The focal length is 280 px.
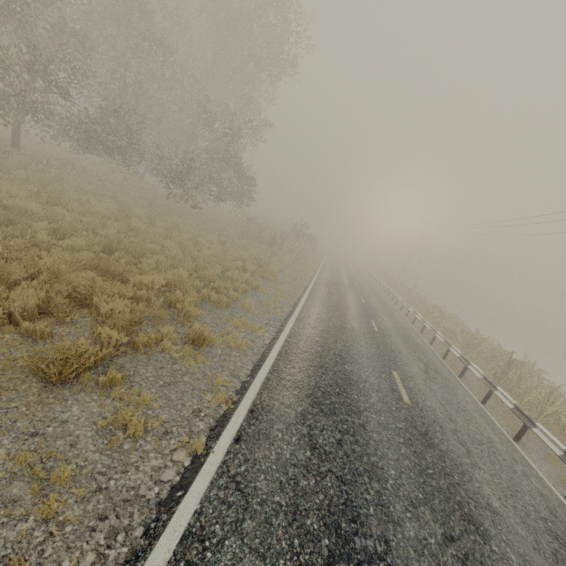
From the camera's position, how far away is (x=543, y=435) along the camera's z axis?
7672mm

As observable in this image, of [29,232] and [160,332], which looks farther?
[29,232]

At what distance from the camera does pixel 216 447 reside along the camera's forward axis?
151 inches

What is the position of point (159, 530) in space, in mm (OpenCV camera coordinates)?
(-1189, 2383, 2729)

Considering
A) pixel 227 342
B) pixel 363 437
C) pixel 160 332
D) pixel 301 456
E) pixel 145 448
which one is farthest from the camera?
pixel 227 342

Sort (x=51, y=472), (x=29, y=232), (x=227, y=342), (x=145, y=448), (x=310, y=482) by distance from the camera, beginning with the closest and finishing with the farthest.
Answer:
(x=51, y=472)
(x=145, y=448)
(x=310, y=482)
(x=227, y=342)
(x=29, y=232)

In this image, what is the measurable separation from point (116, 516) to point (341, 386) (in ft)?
16.2

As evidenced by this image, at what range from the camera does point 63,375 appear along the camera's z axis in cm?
385

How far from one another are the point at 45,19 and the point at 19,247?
13686 millimetres

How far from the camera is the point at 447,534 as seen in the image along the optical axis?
392 cm

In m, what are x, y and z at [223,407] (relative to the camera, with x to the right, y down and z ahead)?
(-0.98, 2.05, 4.66)

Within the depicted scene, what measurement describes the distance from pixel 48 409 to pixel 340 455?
4.13 m

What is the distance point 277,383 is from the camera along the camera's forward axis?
19.0ft

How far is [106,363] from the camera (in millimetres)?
4586

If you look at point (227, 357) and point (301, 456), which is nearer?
point (301, 456)

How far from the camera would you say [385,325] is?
14977 mm

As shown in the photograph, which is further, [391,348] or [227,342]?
[391,348]

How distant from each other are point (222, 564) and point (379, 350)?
8812mm

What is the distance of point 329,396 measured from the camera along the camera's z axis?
239 inches

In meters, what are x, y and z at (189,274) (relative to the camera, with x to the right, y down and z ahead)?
(-3.35, -0.30, 10.16)

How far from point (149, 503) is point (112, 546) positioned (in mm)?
451

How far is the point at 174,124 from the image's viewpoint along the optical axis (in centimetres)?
2489
